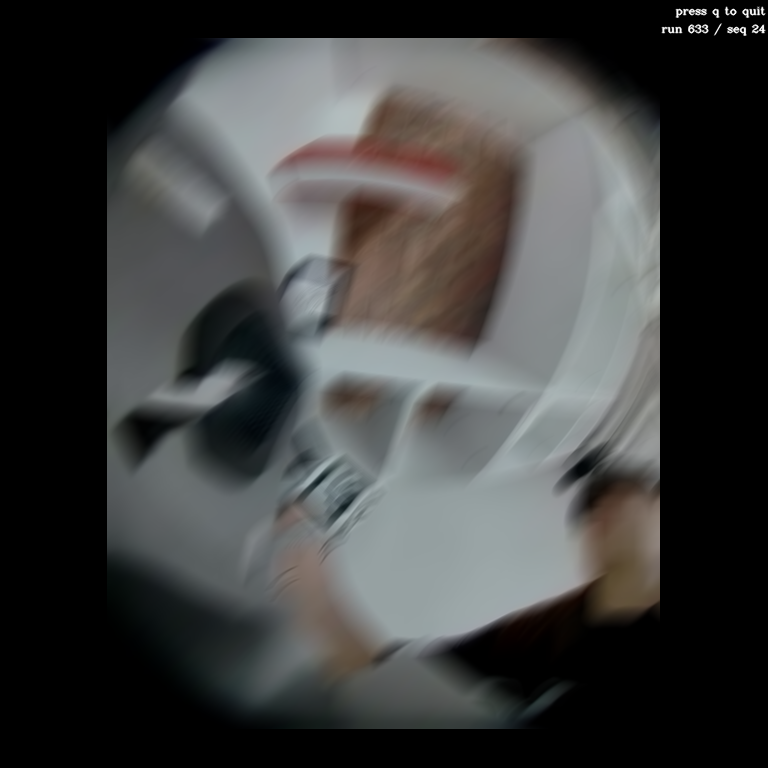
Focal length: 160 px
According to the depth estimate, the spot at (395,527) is 20.3 inches from the camera.
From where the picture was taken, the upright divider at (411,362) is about 9.8 inches away.
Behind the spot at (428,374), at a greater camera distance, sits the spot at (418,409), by 17.2 inches.
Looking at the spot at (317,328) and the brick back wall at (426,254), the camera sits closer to the spot at (317,328).
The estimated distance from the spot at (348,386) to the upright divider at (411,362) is 14.5 inches.
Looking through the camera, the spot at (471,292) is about 16.6 inches away.
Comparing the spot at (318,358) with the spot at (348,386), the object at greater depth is the spot at (348,386).
